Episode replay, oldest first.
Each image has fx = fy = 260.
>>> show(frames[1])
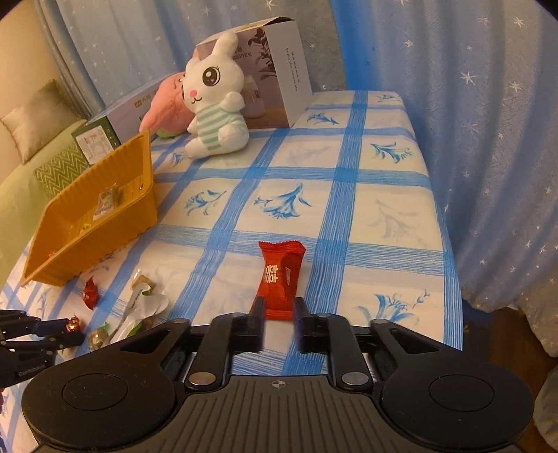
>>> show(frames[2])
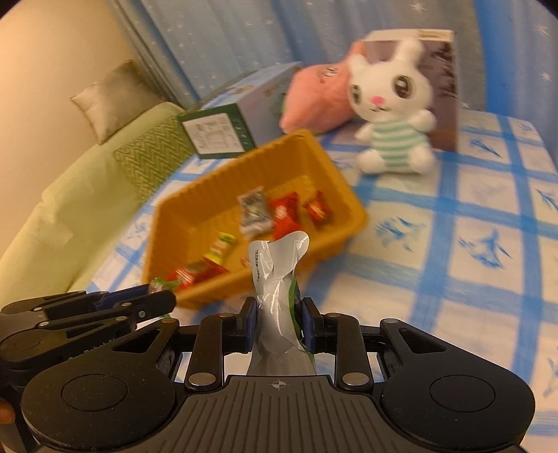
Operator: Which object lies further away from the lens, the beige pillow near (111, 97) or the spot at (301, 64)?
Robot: beige pillow near (111, 97)
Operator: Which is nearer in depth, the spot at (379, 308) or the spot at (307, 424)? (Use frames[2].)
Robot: spot at (307, 424)
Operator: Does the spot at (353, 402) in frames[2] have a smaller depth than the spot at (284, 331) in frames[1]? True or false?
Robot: true
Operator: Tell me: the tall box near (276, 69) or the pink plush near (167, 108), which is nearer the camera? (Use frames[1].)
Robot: tall box
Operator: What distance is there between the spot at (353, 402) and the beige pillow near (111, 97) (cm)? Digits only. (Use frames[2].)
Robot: 162.1
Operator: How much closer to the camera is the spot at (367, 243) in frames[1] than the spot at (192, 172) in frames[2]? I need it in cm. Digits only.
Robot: 36.1
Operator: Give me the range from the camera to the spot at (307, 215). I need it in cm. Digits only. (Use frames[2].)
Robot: 34.7
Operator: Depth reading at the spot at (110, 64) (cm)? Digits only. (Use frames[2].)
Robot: 116.0
